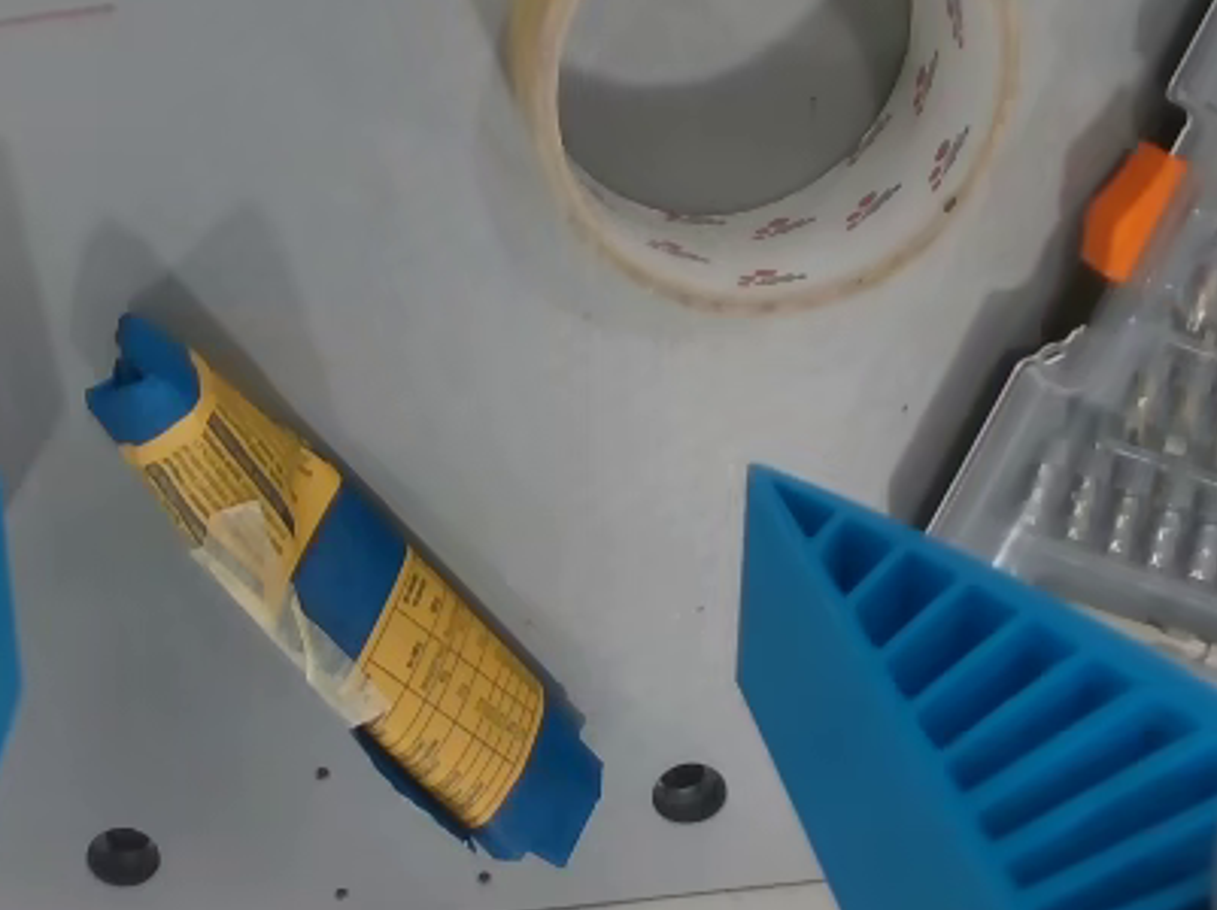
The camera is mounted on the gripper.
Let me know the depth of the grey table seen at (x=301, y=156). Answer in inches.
Around 14.8 in
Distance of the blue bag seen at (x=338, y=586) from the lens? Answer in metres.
Around 0.394 m
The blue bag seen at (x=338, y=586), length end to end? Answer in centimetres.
Around 15.0 cm
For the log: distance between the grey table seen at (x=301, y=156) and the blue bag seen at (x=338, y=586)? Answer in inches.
Around 3.6 in
